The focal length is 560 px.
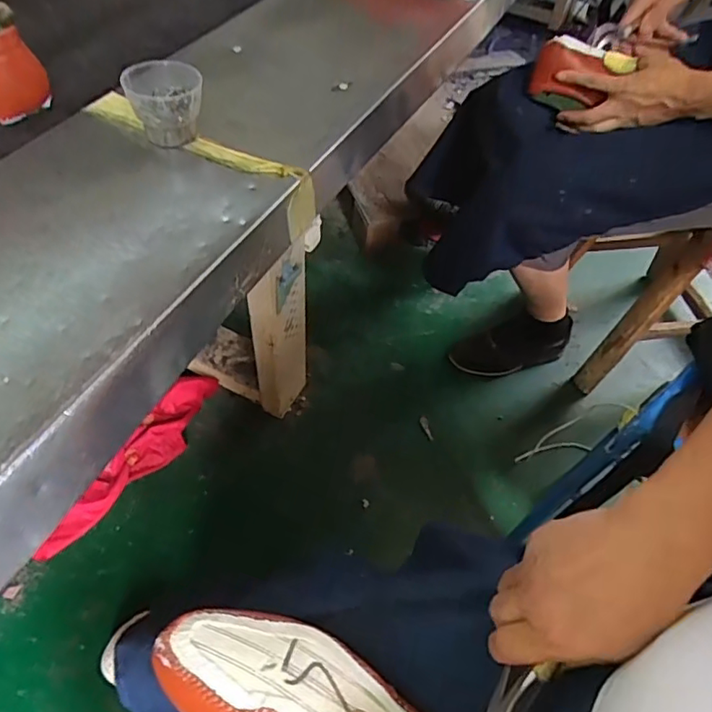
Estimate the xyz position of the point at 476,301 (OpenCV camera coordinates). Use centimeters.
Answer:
(29.0, -13.1, 134.0)

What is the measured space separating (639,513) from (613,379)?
1.04 m

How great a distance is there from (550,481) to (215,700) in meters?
0.83

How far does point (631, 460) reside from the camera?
2.077ft

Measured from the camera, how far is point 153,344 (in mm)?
373

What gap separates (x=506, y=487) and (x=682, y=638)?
77.7 centimetres

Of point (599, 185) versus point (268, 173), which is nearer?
point (268, 173)

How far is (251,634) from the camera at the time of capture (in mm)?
397

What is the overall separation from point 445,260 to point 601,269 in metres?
0.59

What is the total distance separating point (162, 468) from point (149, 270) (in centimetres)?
73.3

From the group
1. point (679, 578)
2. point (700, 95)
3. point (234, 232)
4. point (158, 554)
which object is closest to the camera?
point (679, 578)

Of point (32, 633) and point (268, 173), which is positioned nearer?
point (268, 173)

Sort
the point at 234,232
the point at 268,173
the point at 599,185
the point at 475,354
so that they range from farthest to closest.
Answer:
the point at 475,354 > the point at 599,185 > the point at 268,173 > the point at 234,232

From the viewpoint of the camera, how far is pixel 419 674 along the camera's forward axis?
0.40 m

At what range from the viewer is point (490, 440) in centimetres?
113.1

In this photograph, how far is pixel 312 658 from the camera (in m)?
0.39

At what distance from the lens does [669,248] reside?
1294 mm

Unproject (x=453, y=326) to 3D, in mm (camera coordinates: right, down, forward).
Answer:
(227, -70, 1306)

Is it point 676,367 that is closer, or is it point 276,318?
point 276,318

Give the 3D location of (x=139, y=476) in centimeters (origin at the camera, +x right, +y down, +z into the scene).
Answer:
(-40.3, 22.5, 103.7)

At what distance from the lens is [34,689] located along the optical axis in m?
0.83

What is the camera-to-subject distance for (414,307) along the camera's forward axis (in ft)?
4.37

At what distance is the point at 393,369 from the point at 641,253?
2.182 ft
